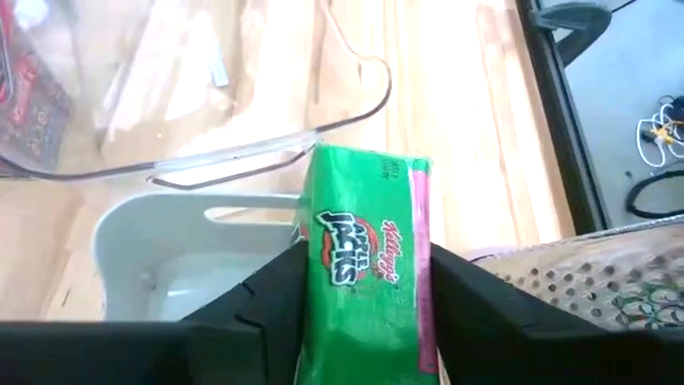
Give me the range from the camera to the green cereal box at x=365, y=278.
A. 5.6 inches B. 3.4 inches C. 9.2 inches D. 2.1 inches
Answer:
B.
